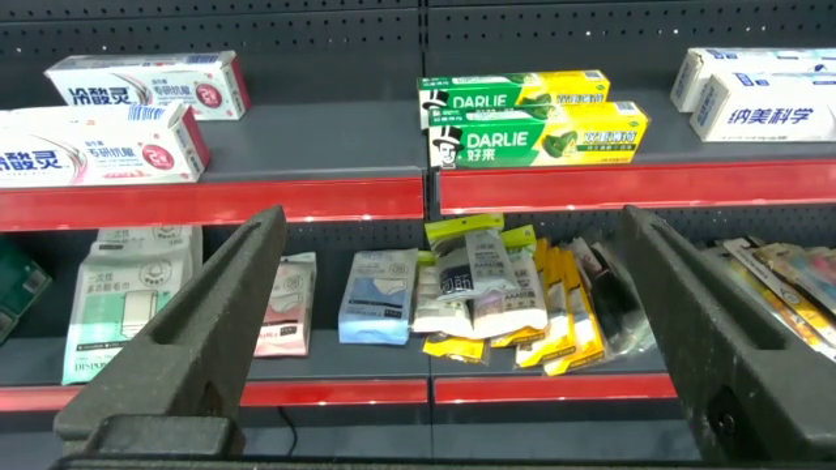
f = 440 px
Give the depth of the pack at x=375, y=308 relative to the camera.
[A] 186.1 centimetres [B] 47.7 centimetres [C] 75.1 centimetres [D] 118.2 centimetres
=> [C] 75.1 centimetres
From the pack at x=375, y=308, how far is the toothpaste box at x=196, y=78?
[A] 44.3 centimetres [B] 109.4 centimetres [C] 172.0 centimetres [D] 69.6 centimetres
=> [A] 44.3 centimetres
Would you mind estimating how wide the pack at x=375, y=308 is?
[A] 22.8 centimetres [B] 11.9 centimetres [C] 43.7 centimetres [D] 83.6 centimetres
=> [B] 11.9 centimetres
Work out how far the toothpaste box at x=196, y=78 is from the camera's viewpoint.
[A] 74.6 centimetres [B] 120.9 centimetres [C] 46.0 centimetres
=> [C] 46.0 centimetres
